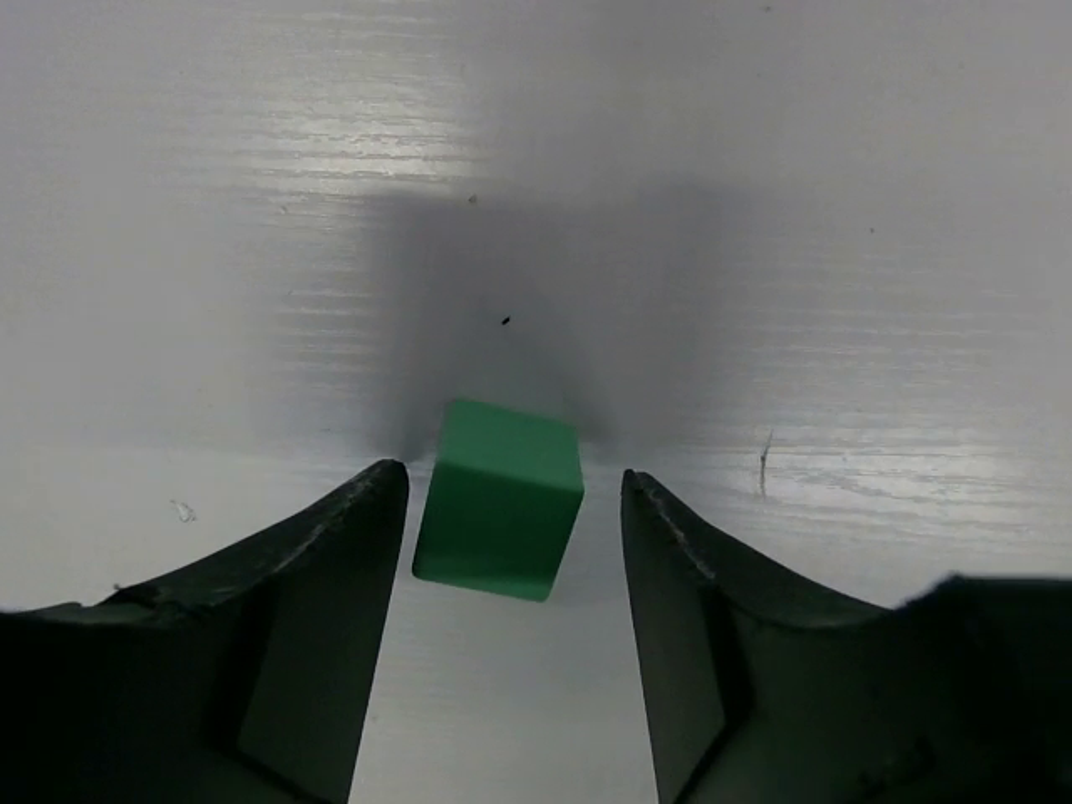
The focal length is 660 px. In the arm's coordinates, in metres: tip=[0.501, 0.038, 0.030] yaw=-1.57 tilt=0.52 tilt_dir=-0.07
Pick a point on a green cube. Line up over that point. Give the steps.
Green cube: pixel (498, 521)
Going straight down, the gripper lands at: (509, 481)
Gap right in the picture ~ -0.002 m
Gap up in the picture ~ 0.002 m
Picture right, in the arm's axes = (cos(yaw), sin(yaw)) = (cos(-1.57), sin(-1.57)) = (0.001, -1.000)
Picture up, in the arm's axes = (-sin(yaw), cos(yaw)) = (1.000, 0.001)
Move = gap right * picture right + gap up * picture up = -0.002 * (0.001, -1.000) + 0.002 * (1.000, 0.001) = (0.002, 0.002) m
Goal = tip + move = (0.501, 0.038) + (0.002, 0.002) = (0.503, 0.040) m
Length of the move = sqrt(0.002**2 + 0.002**2) = 0.003 m
Lined up to begin with (within 0.02 m)? 0.003 < 0.02, so yes
